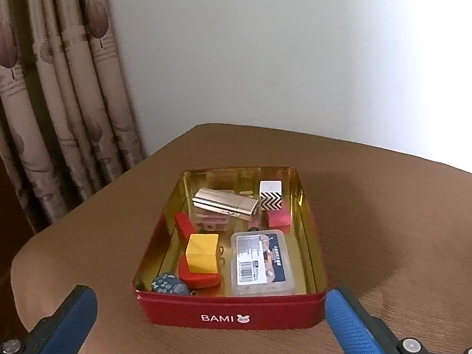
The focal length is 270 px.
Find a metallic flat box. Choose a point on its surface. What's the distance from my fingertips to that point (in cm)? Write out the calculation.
Where the fingertips would meet: at (211, 278), depth ≈ 13.1 cm
Metallic flat box: at (224, 204), depth ≈ 37.0 cm
Ahead = object depth − fingertip depth = 37.0 − 13.1 = 23.9 cm
Right of the fingertips ≈ 1.8 cm
Down from the fingertips ≈ -3.9 cm
Total distance = √(ahead² + right² + down²) = √(23.9² + 1.8² + (-3.9)²) = 24.3 cm
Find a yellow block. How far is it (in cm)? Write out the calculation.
Location: (202, 254)
Edges: (202, 234), (202, 273)
Apparent span = 273 − 234 = 39 px
Physical span ≈ 4.3 cm
Depth = focal length × physical span ÷ apparent span = 270 × 4.3 ÷ 39 = 29.8 cm
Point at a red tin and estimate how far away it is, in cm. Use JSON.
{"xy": [231, 318], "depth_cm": 24.2}
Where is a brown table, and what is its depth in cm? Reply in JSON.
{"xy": [412, 227], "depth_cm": 34.6}
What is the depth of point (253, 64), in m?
0.63
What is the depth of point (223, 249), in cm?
34.4
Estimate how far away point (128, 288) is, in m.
0.32
